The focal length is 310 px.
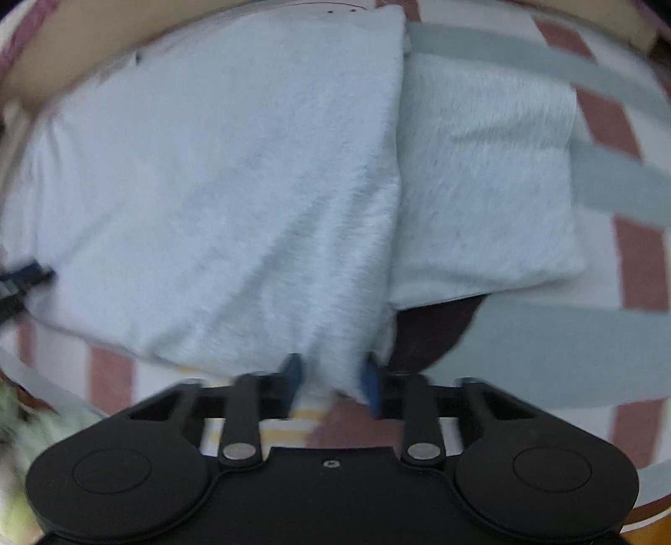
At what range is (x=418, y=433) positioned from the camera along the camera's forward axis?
0.203 feet

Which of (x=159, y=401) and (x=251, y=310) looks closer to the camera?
(x=159, y=401)

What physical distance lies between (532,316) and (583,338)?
1.79 inches

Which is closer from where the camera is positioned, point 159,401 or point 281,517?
point 281,517

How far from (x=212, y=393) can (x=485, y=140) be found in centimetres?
20.8

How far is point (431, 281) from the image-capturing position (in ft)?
0.555

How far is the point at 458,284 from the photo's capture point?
16.8cm

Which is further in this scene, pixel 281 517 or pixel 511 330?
pixel 511 330

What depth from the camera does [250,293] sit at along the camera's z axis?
0.518 feet

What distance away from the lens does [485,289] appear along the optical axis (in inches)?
6.55

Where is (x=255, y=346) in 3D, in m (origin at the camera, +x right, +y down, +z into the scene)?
(-0.037, 0.027, 0.156)

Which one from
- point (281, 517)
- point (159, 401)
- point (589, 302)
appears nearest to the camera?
point (281, 517)

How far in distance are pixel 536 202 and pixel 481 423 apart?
164 millimetres

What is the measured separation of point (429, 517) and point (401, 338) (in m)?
0.140

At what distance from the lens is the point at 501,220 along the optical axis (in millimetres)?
166

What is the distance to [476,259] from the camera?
16.5 cm

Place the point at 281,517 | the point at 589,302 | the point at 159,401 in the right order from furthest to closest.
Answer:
the point at 589,302 → the point at 159,401 → the point at 281,517

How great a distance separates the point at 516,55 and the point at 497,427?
11.77 inches

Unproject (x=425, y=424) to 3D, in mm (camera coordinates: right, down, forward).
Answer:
(23, 31, 66)

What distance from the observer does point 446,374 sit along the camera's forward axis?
0.556 ft

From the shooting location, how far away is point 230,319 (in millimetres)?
160

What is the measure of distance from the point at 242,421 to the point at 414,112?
0.675 ft

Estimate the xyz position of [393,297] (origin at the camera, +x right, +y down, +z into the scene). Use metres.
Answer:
(0.035, 0.003, 0.169)
